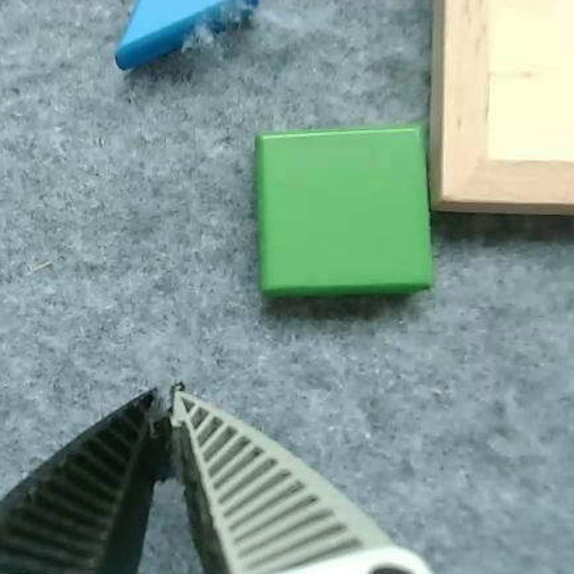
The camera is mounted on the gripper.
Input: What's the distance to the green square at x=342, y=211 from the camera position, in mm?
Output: About 124 mm from the camera.
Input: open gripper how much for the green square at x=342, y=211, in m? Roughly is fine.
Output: Somewhere near 0.04 m.
